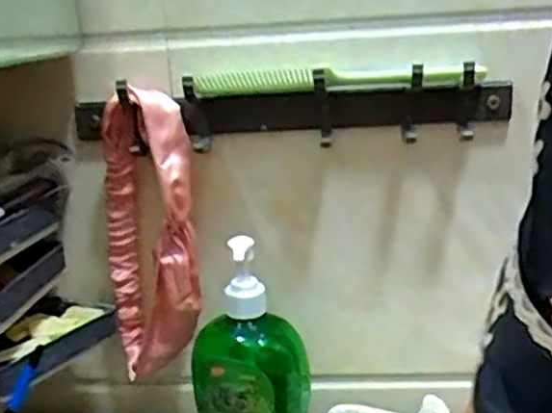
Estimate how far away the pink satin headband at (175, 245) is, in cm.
58.0
